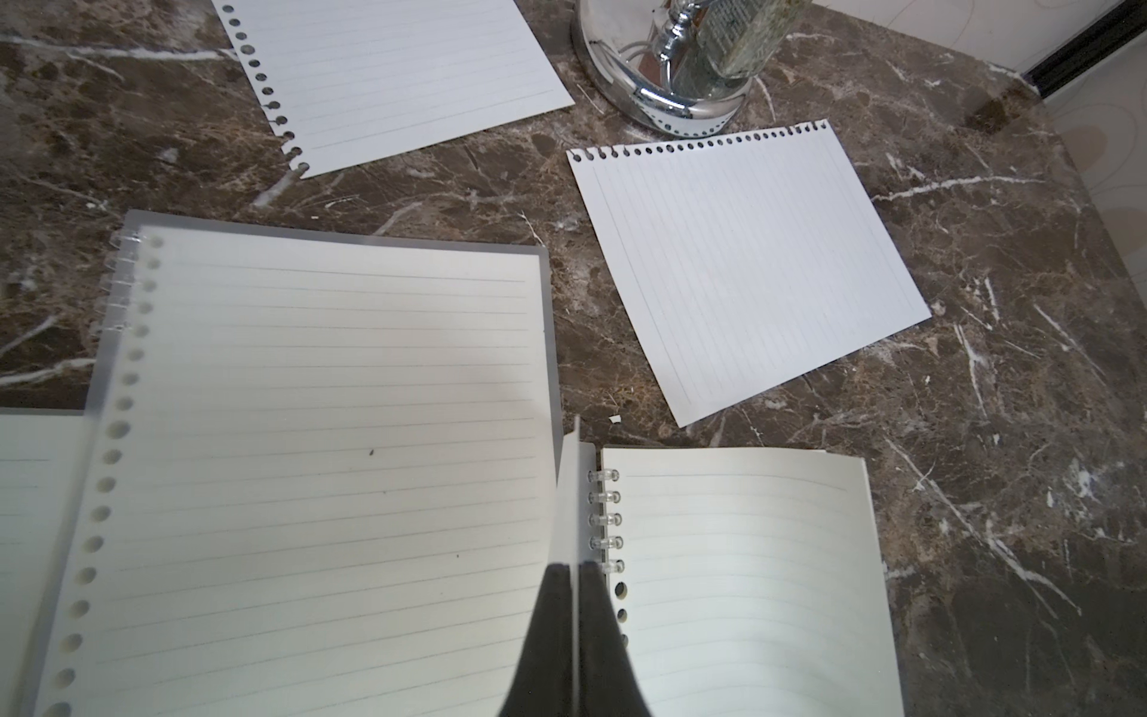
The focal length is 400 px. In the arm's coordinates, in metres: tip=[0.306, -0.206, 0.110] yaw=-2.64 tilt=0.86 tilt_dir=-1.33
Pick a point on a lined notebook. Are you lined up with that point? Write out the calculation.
Lined notebook: pixel (312, 541)
Where the gripper would land if it went straight down: (509, 551)
Gap right in the image ≈ -0.080 m
Gap up in the image ≈ 0.005 m
Image right, in the arm's axes = (cos(yaw), sin(yaw)) = (cos(-2.64), sin(-2.64)) = (-0.877, -0.481)
Image up, in the arm's axes = (-sin(yaw), cos(yaw)) = (0.481, -0.877)
Move = gap right × image right + gap up × image up = -0.080 × (-0.877, -0.481) + 0.005 × (0.481, -0.877) = (0.073, 0.034) m
Goal = tip + move = (0.306, -0.206) + (0.073, 0.034) = (0.379, -0.172) m
Distance to move = √(0.073² + 0.034²) = 0.081 m
Lined up (within 0.02 m)? 0.081 ≥ 0.02, so no
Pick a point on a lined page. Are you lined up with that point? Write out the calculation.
Lined page: pixel (376, 78)
Where the gripper would land if it went straight down: (509, 551)
Gap right in the image ≈ -0.091 m
Gap up in the image ≈ 0.243 m
Image right, in the arm's axes = (cos(yaw), sin(yaw)) = (cos(-2.64), sin(-2.64)) = (-0.877, -0.481)
Image up, in the arm's axes = (-sin(yaw), cos(yaw)) = (0.481, -0.877)
Move = gap right × image right + gap up × image up = -0.091 × (-0.877, -0.481) + 0.243 × (0.481, -0.877) = (0.197, -0.169) m
Goal = tip + move = (0.306, -0.206) + (0.197, -0.169) = (0.503, -0.375) m
Distance to move = √(0.197² + (-0.169)²) = 0.260 m
Lined up (within 0.02 m)? 0.260 ≥ 0.02, so no
